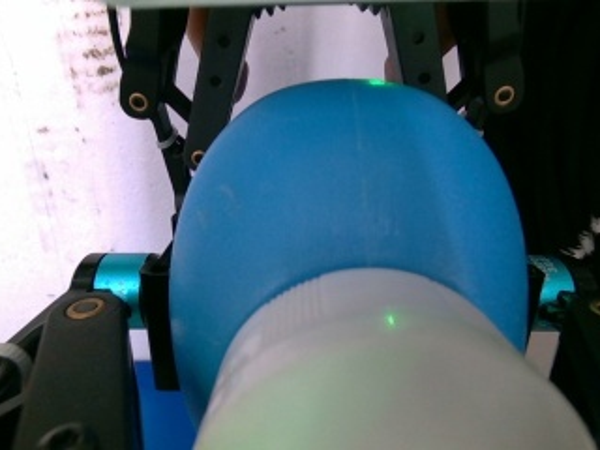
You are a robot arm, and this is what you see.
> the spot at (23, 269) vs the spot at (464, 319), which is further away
the spot at (23, 269)
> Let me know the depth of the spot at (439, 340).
about 5.8 centimeters
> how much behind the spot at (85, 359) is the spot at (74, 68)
about 19.0 centimeters
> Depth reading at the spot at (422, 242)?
about 8.0 centimeters
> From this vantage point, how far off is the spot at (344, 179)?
about 8.1 centimeters
